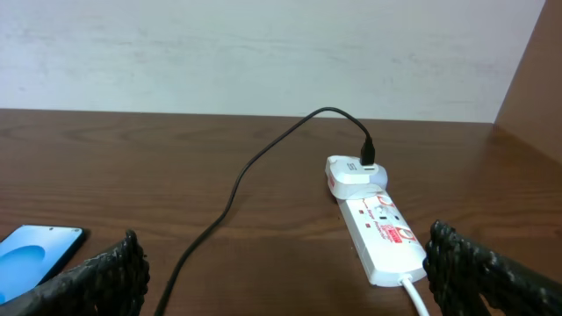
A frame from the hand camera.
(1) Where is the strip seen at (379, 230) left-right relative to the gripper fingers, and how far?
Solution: 10.8 centimeters right
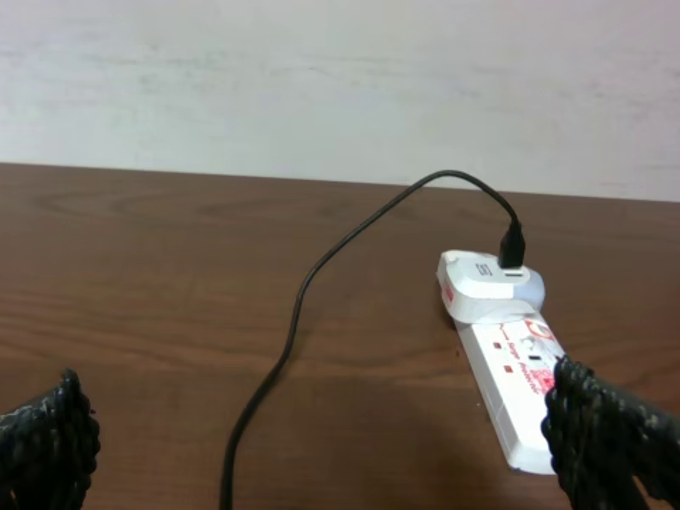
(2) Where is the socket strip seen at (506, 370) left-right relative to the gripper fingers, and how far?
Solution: 12.7 centimeters right
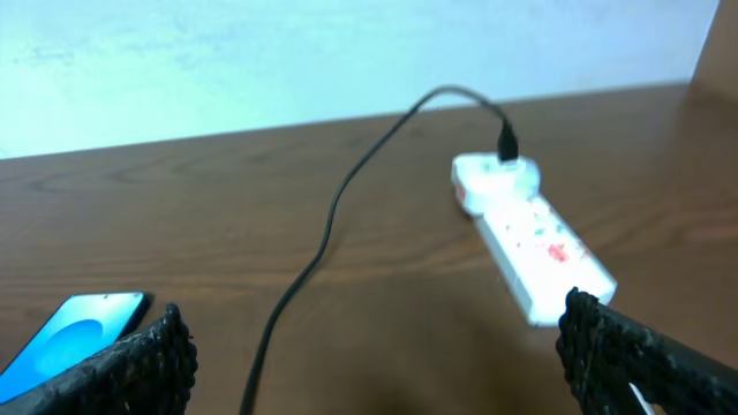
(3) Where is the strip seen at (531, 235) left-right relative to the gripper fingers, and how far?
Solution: 13.2 centimeters right
